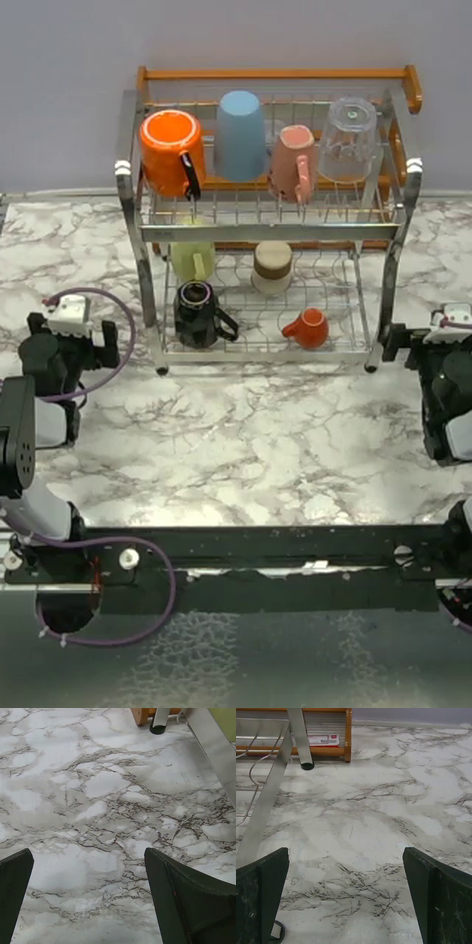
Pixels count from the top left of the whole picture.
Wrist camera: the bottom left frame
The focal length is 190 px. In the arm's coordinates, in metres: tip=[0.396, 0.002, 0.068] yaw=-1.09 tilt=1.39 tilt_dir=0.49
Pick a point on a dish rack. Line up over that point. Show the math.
Dish rack: at (218, 752)
Spot straight below the gripper: (92, 873)
Offset right in the picture ~ 0.120 m
Offset up in the picture ~ 0.088 m
Picture right, in the arm's axes = (cos(yaw), sin(yaw)) = (cos(-1.09), sin(-1.09)) = (0.462, -0.887)
Picture up, in the arm's axes = (-sin(yaw), cos(yaw)) = (0.887, 0.462)
Move = offset right * picture right + offset up * picture up = 0.120 * (0.462, -0.887) + 0.088 * (0.887, 0.462) = (0.133, -0.066) m
Goal = tip + move = (0.396, 0.002) + (0.133, -0.066) = (0.529, -0.064) m
Distance to move = sqrt(0.133**2 + (-0.066)**2) = 0.148 m
Lined up before the move (within 0.02 m)? 0.148 >= 0.02, so no
